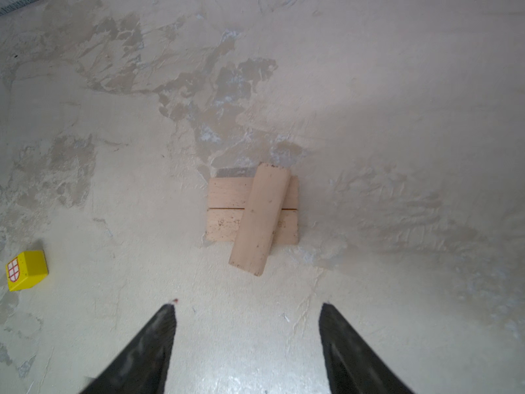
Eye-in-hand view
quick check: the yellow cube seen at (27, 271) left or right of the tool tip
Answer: The yellow cube seen at (27, 271) lies to the gripper's left.
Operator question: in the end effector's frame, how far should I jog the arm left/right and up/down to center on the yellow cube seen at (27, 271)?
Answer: In the tool frame, pointing the fingers straight at the yellow cube seen at (27, 271) calls for a shift of 22.3 cm left and 8.1 cm down.
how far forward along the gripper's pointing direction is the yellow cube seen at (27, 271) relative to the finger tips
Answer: The yellow cube seen at (27, 271) lies ahead of the gripper tips, along the gripper axis, by 11.0 cm.
